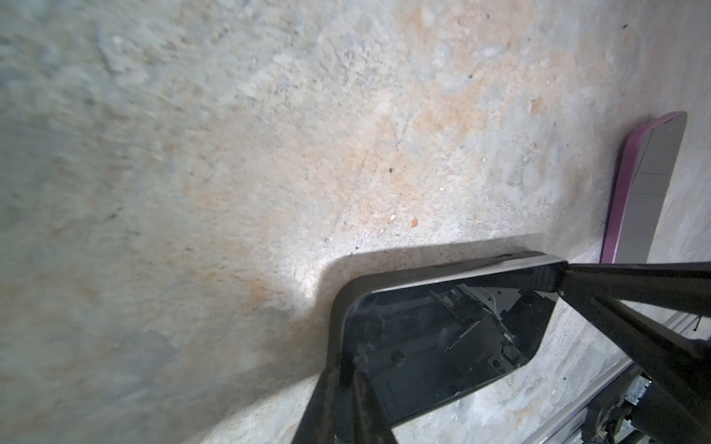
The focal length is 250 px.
[request] The spot at pixel (540, 196) is how far from the camera in centimeters? Digits only.
[reply] 15.3
[request] Find the distance between the spot at pixel (373, 400) and the camera. (in centimeters) Digits only.
[reply] 7.2
[request] So how far away from us is the spot at pixel (479, 392) in this picture in centimeters? Digits only.
[reply] 16.8
[request] I want to know how far the spot at pixel (107, 170) is from the camera. (in centimeters) Digits only.
[reply] 6.0
[request] Range to the spot at pixel (618, 148) in centimeters? Digits only.
[reply] 18.7
[request] Which is more close to camera, the spot at pixel (519, 392) or the spot at pixel (343, 378)?
[reply] spot at pixel (343, 378)
